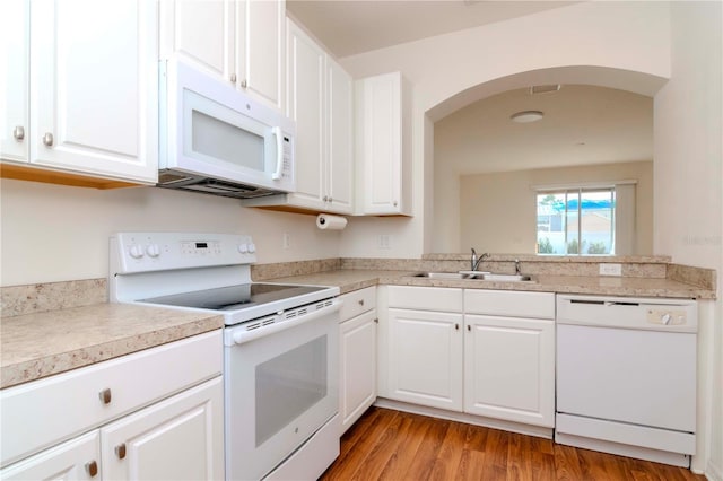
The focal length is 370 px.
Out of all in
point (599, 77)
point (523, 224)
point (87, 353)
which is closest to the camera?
point (87, 353)

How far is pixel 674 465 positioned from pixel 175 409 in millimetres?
2251

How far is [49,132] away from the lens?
38.6 inches

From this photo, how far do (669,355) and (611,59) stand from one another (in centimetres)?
175

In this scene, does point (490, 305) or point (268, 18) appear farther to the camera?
point (490, 305)

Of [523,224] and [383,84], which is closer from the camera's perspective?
[383,84]

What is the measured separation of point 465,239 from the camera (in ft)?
23.9

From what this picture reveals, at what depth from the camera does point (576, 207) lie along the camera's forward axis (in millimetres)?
6676

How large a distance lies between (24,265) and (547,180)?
7305 millimetres

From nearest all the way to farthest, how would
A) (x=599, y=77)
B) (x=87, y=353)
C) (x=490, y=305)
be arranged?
(x=87, y=353) → (x=490, y=305) → (x=599, y=77)

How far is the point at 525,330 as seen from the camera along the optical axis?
78.0 inches

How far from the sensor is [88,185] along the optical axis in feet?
4.27

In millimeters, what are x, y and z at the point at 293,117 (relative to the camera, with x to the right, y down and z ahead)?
(-359, -644, 1923)

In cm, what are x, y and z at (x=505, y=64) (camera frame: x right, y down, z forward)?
(99, -120, 250)

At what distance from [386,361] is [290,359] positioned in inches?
39.6

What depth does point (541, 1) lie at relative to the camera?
2309 mm

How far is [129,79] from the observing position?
117cm

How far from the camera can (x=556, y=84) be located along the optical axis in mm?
2699

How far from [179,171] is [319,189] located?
3.27ft

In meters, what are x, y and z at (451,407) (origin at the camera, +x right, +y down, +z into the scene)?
(0.53, 0.98, 2.15)

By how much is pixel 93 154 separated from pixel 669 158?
2810mm

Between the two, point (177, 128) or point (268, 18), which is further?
point (268, 18)

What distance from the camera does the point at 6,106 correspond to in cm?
90
